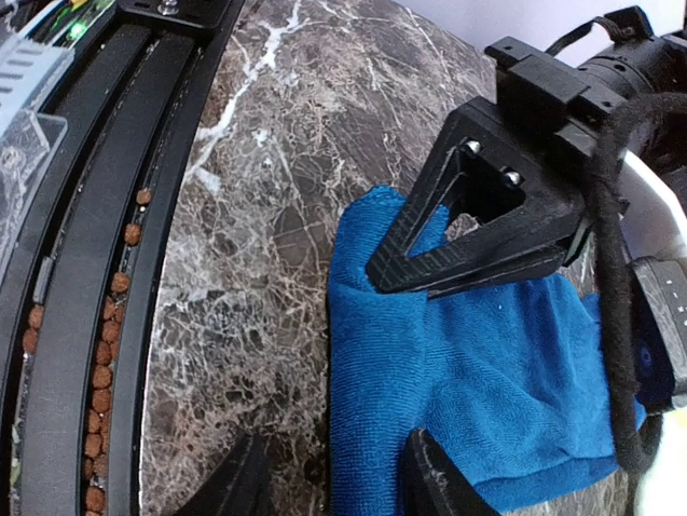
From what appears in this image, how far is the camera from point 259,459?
0.088 m

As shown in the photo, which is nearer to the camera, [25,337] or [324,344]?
[25,337]

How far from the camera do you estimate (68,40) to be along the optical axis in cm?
14.3

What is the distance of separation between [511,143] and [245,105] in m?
0.135

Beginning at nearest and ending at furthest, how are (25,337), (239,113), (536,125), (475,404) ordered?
(25,337) → (536,125) → (475,404) → (239,113)

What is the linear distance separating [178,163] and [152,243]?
1.62 inches

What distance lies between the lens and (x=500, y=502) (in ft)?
0.455

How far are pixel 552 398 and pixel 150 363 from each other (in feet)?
0.647

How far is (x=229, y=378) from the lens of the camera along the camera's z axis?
0.393 ft

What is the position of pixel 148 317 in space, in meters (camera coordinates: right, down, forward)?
(-0.068, 0.021, 0.115)

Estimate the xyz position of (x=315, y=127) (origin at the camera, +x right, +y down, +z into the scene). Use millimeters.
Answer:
(-16, -73, 199)

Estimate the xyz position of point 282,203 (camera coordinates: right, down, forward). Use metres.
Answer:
(-0.028, -0.025, 0.165)

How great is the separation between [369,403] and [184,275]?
8.0 cm

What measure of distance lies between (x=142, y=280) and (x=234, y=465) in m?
0.078

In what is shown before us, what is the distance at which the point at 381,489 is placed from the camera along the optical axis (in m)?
0.094

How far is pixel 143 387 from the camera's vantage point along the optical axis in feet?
0.342

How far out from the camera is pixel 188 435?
0.342ft

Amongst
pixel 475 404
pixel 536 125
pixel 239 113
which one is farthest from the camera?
pixel 239 113

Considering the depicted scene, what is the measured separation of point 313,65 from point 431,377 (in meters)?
0.209

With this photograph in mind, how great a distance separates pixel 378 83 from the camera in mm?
258

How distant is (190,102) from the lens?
0.166 meters

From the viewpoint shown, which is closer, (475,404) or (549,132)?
(549,132)

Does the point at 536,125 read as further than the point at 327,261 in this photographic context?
No
